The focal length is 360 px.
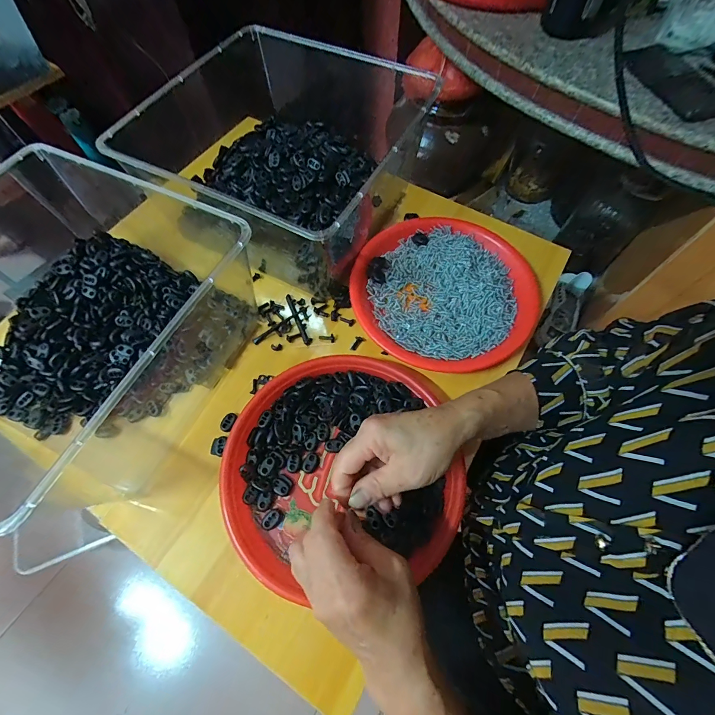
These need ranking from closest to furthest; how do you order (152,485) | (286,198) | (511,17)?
(152,485) → (286,198) → (511,17)

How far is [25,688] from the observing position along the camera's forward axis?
68.2cm

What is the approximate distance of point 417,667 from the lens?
229 mm

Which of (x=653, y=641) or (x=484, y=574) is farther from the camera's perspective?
(x=484, y=574)

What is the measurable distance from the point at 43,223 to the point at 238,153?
1.123 metres

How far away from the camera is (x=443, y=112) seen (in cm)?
90.9

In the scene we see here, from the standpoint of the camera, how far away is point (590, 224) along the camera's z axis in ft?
3.107

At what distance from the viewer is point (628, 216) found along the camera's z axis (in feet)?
2.945

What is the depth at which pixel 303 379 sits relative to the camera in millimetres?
404

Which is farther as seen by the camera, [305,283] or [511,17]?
[511,17]

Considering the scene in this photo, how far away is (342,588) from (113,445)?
1.034ft

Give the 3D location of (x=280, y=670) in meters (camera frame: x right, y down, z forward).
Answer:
(-0.067, 0.274, 0.311)

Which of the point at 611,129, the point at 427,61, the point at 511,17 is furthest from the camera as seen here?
the point at 427,61

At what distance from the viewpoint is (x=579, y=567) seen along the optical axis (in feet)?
0.759

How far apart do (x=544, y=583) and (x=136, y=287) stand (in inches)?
20.19

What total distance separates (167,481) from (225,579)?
118 mm

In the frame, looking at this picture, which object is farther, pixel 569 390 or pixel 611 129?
pixel 611 129

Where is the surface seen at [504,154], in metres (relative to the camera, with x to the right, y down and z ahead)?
(0.482, -0.664, 1.165)

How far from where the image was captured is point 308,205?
0.457 meters

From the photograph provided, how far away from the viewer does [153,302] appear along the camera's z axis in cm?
44.2

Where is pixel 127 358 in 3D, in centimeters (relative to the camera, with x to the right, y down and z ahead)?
(-26.7, 0.2, 41.2)

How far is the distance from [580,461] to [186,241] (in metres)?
0.524

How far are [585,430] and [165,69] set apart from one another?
3.311ft
